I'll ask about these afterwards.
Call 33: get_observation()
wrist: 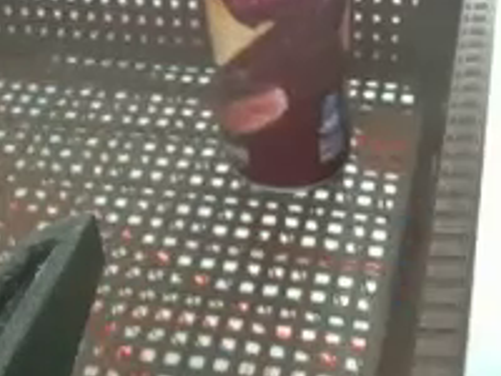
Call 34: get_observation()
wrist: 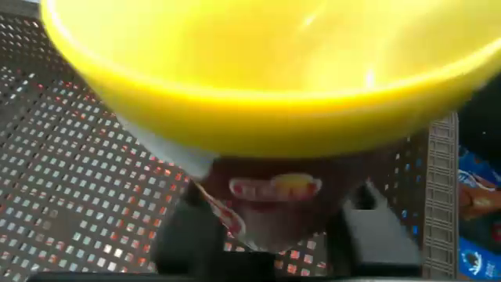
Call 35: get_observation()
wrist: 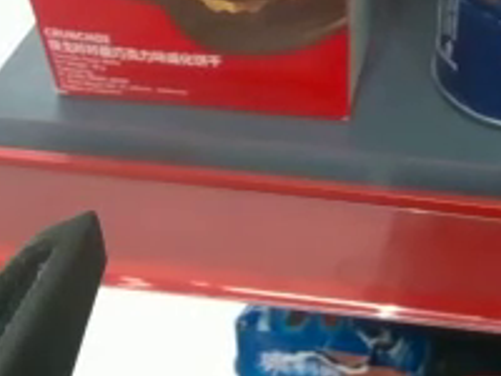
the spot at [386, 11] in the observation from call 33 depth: 0.445 m
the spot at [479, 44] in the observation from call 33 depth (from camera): 0.352 m
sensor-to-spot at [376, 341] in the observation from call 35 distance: 0.543 m
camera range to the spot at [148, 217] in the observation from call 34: 0.220 m
